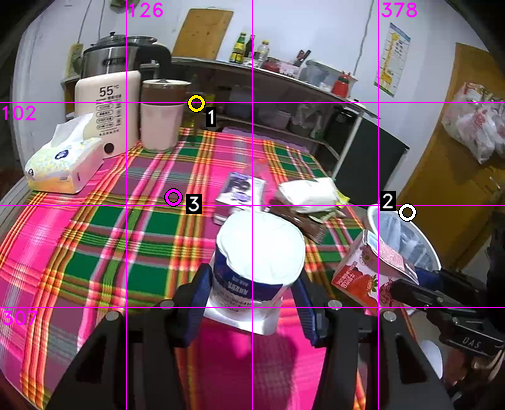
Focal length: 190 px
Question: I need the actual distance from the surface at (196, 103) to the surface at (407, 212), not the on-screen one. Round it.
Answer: about 171 cm

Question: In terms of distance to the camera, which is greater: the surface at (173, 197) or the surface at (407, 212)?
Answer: the surface at (407, 212)

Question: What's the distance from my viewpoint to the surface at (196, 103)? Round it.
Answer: about 31 cm

